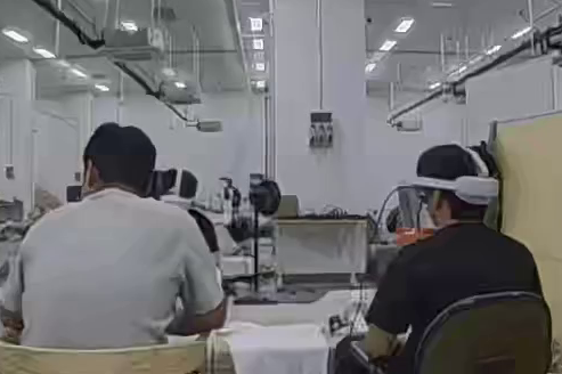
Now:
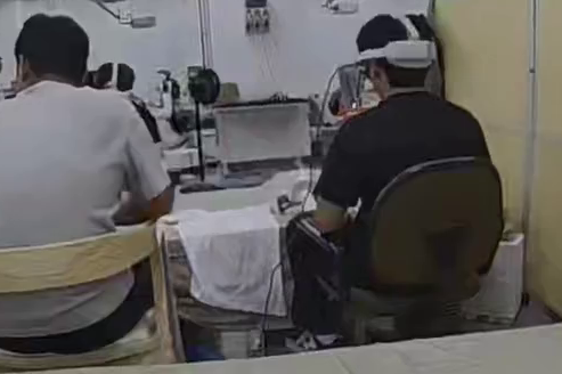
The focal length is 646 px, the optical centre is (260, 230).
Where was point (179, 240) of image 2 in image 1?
[229, 352]
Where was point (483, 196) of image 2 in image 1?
[533, 330]
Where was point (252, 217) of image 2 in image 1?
[302, 335]
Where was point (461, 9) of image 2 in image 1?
[521, 138]
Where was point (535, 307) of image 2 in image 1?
out of view
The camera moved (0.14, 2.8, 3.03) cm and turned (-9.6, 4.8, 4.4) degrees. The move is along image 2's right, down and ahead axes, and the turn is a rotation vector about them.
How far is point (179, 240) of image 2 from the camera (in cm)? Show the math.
In image 1: (229, 352)
Lens distortion: small
With the camera's turn undone = (229, 352) rotated by (9.6, -4.8, -4.4) degrees = (181, 247)
Parallax in y = 247 − 240 = 7 px, too small to triangulate
Depth by eye ≈ 223.3 cm
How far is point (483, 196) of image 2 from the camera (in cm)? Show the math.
In image 1: (533, 330)
Lens distortion: too large to triangulate
Depth by eye ≈ 170.9 cm
